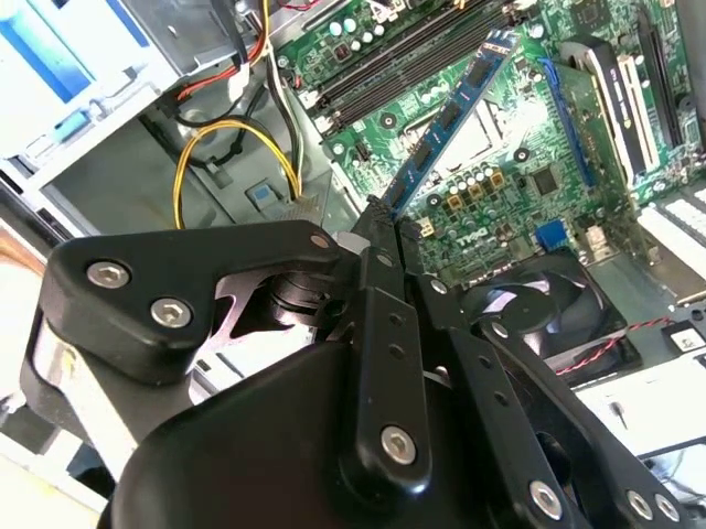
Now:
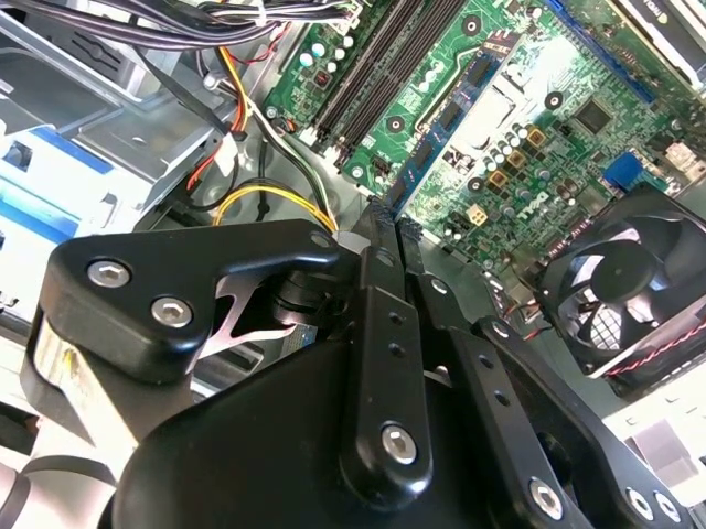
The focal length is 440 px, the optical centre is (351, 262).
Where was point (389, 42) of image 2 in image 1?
[413, 47]
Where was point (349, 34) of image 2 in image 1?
[383, 24]
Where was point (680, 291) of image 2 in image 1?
[565, 337]
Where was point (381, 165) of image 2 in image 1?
[362, 151]
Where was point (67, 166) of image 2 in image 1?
[108, 23]
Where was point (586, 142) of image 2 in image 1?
[532, 199]
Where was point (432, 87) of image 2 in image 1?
[432, 102]
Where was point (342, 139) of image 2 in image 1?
[337, 114]
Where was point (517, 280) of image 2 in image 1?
hidden
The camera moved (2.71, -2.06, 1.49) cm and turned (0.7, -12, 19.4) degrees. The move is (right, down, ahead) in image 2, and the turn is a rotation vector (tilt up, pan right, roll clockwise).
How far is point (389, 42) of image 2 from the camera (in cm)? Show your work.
Match in image 1: (413, 47)
Lens distortion: small
Corrected for the turn = (413, 47) rotated by (-0.7, 12, -19.4) degrees = (430, 22)
Parallax in x = 430 − 389 = 41 px
Pixels from centre = 430 − 351 = 79 px
Depth = (focal length × move right − pixels from centre × move ahead) / parallax = (440 × 2.71 − 79 × 1.49) / 41 = (1192.4 − 117.71) / 41 = 1074.69 / 41 = 26.2 cm
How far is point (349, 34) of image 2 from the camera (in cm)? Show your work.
Match in image 1: (383, 24)
Lens distortion: small
Corrected for the turn = (383, 24) rotated by (-0.7, 12, -19.4) degrees = (393, 14)
Parallax in x = 393 − 349 = 44 px
Pixels from centre = 393 − 351 = 42 px
Depth = (focal length × move right − pixels from centre × move ahead) / parallax = (440 × 2.71 − 42 × 1.49) / 44 = (1192.4 − 62.58) / 44 = 1129.82 / 44 = 25.7 cm
